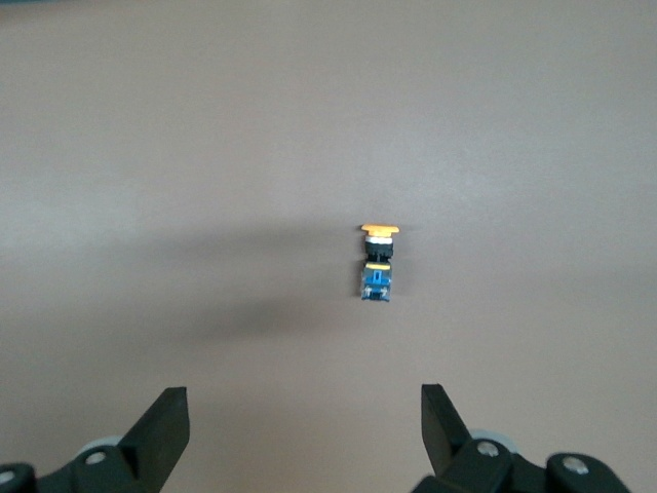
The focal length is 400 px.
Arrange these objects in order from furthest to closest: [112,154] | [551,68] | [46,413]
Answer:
[46,413] → [112,154] → [551,68]

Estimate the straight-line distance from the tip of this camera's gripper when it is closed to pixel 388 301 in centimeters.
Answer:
25.6

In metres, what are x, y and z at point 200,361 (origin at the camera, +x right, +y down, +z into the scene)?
(-0.150, 0.130, 0.455)

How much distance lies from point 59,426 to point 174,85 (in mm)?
422

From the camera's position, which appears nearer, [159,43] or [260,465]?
[159,43]

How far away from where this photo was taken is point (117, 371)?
1.515 ft

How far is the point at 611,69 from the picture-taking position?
0.402 metres

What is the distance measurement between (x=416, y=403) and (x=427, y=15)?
41.7 cm

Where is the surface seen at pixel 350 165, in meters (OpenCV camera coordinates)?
(0.021, -0.088, 0.426)

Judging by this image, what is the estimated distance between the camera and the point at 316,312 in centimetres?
44.3

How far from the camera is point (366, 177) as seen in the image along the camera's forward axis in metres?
0.426

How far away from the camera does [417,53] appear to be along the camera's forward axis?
16.17 inches

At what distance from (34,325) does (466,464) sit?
0.528 m

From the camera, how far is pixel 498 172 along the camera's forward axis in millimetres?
418

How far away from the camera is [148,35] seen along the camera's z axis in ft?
1.388

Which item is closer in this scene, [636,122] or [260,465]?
[636,122]

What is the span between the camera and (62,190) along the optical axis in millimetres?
445

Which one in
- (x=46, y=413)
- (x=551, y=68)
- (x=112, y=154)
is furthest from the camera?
(x=46, y=413)

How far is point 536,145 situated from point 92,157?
0.481 metres

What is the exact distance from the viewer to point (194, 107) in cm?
42.8

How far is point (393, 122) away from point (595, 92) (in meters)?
0.209

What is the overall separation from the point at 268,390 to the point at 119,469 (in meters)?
0.372

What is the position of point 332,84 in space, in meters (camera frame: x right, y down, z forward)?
(0.001, -0.172, 0.418)

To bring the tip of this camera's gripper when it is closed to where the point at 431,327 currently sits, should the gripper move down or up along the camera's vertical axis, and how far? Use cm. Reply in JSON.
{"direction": "down", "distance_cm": 2.7}

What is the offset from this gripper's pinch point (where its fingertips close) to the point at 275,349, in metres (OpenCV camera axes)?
(-0.052, 0.055, 0.286)

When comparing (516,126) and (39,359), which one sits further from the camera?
(39,359)

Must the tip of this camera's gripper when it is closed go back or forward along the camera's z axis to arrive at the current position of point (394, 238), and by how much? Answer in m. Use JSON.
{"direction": "forward", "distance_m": 0.267}
